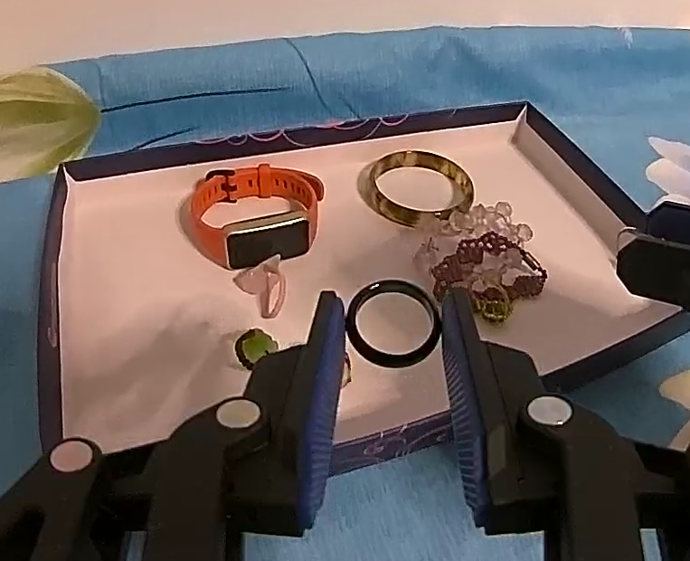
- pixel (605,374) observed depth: 0.236 meters.
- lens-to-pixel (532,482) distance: 0.075 meters.
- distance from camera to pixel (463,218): 0.294 meters.
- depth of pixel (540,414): 0.082 meters.
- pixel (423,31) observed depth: 0.383 meters.
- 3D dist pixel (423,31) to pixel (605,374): 0.281 meters.
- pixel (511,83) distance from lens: 0.411 meters.
